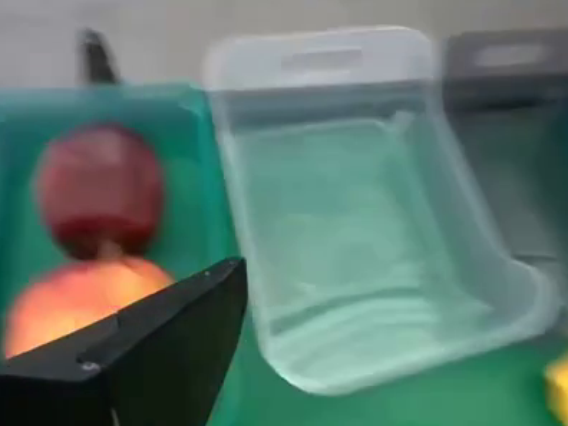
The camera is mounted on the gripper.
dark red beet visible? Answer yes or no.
yes
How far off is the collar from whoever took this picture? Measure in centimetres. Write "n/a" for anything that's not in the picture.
n/a
